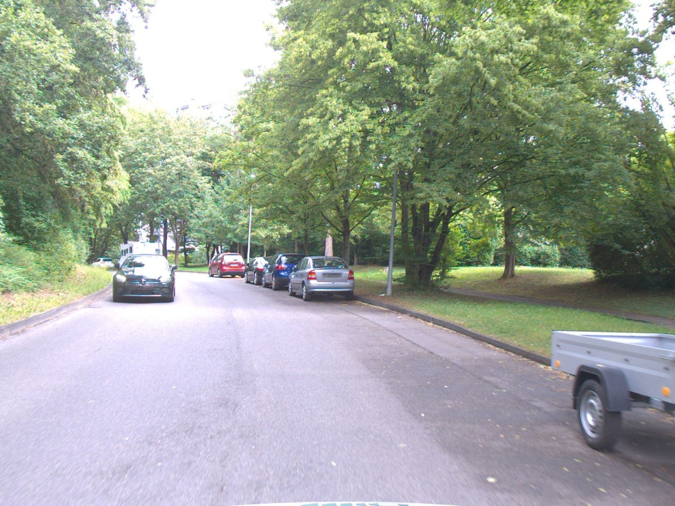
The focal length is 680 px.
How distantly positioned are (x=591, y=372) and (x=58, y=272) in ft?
70.5

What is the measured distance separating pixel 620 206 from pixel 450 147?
5.63 m

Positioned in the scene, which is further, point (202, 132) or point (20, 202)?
point (202, 132)

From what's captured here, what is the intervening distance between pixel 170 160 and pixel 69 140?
48.5 metres

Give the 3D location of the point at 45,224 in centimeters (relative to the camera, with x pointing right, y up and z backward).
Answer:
(-1075, 99, -2495)

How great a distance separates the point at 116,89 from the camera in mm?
21525

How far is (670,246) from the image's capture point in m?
27.0

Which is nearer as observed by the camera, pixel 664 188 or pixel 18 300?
pixel 18 300

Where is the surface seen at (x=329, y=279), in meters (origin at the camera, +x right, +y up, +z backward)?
(-0.27, -0.81, -22.22)

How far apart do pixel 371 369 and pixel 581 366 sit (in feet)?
11.5

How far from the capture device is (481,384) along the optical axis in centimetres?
828

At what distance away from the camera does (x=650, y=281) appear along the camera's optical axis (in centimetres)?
2579

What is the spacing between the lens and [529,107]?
57.0ft

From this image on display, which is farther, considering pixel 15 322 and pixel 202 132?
pixel 202 132

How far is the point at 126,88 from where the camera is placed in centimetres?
2003

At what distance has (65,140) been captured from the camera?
18298 millimetres

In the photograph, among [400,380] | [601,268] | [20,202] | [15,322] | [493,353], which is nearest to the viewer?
[400,380]

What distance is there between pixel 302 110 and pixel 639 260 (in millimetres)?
14130

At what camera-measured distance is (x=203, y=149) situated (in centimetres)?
7260

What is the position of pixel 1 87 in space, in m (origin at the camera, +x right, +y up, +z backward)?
(-7.25, 3.40, -14.60)

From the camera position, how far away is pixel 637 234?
23.8m

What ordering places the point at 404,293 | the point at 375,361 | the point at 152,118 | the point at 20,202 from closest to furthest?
the point at 375,361
the point at 404,293
the point at 20,202
the point at 152,118

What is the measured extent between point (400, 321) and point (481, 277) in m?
22.4
